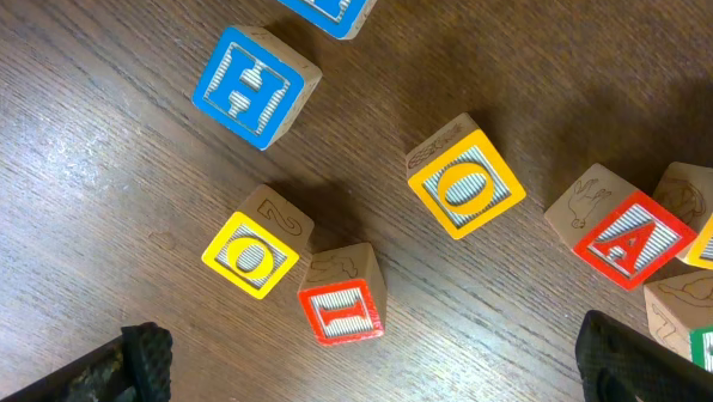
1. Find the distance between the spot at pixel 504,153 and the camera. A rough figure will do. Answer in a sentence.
The depth is 157 mm.
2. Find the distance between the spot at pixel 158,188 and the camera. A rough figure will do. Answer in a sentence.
The depth is 180 mm.
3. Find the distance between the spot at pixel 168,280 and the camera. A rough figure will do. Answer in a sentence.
The depth is 201 mm.
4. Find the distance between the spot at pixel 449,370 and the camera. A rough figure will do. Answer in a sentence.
The depth is 204 mm.
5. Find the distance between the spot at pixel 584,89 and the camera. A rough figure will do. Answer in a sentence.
The depth is 145 mm.
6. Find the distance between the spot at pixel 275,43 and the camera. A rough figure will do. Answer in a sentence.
The depth is 138 mm.
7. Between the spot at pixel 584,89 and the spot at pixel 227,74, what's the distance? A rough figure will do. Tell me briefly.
Looks like 129 mm.
